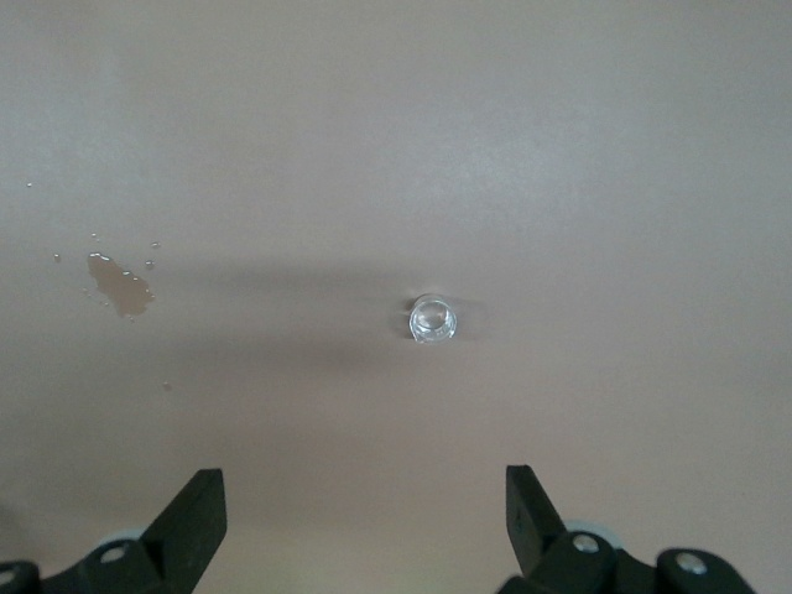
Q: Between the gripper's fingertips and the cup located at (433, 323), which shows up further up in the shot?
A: the cup located at (433, 323)
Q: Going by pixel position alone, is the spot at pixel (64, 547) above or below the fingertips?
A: below
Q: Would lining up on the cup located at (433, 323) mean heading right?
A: yes
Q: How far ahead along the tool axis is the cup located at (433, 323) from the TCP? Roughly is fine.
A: 42 cm
